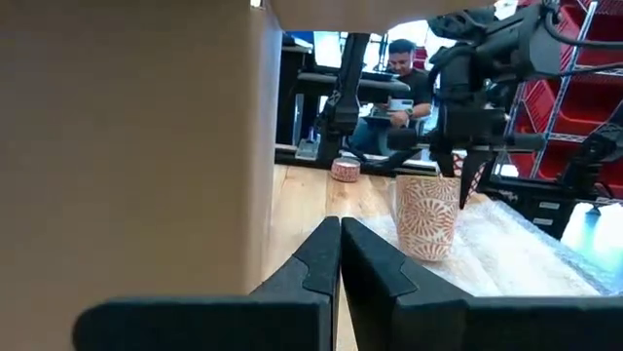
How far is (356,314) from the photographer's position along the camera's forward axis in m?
0.083

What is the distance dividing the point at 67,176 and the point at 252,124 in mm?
96

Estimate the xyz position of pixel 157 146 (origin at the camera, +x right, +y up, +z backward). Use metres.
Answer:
(-0.076, 0.016, -0.153)

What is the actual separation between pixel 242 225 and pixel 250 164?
0.113 ft

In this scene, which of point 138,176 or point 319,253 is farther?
point 138,176

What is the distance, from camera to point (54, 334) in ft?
0.614

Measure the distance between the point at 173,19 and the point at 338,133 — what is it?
602 mm

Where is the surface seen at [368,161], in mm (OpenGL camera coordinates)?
(128, 42, -743)

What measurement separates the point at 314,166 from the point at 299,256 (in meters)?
0.665

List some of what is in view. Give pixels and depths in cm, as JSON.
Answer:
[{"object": "mug", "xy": [427, 214], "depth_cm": 39.9}]

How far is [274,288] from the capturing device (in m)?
0.061

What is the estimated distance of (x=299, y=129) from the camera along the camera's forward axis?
1036mm

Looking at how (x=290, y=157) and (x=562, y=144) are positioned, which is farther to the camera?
(x=562, y=144)

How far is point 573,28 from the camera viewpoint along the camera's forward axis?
5.780ft

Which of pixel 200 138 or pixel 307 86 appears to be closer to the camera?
pixel 200 138

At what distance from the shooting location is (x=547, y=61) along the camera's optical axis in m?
0.328

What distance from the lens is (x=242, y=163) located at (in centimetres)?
15.9

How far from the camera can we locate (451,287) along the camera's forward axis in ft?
0.203
